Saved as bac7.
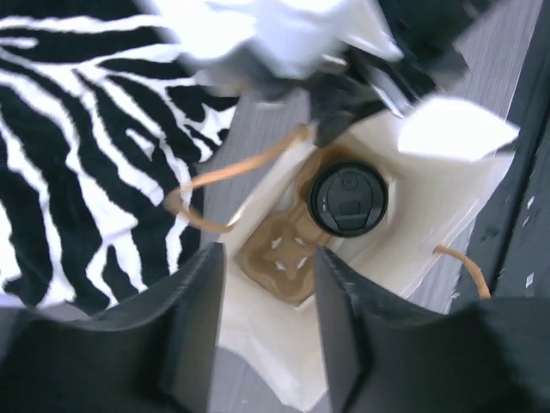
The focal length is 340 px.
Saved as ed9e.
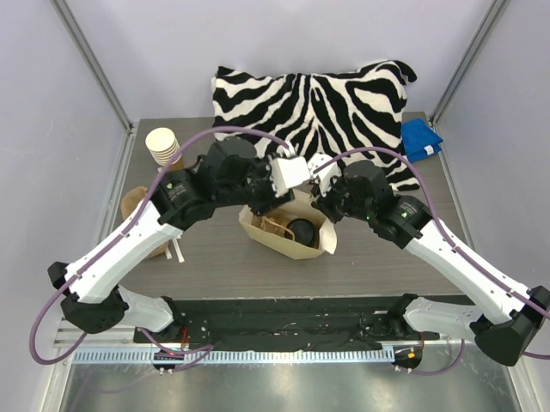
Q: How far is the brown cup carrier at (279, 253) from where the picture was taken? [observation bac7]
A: Approx. 447 millimeters
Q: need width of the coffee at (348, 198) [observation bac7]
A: Approx. 85 millimeters
